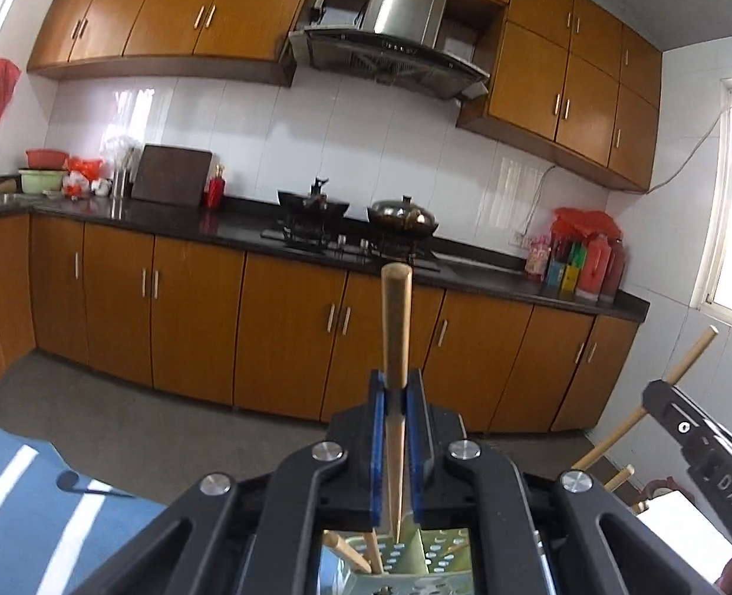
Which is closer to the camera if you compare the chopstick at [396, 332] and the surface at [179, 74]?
the chopstick at [396, 332]

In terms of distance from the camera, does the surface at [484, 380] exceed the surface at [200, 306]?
yes

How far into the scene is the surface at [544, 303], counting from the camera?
1.40 m

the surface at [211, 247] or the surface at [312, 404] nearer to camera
the surface at [211, 247]

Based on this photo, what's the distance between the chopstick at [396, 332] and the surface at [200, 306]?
1.33 m

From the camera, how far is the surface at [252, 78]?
1.46 m

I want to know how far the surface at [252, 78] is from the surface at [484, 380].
1.77 m

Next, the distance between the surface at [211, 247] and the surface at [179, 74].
1.07 m

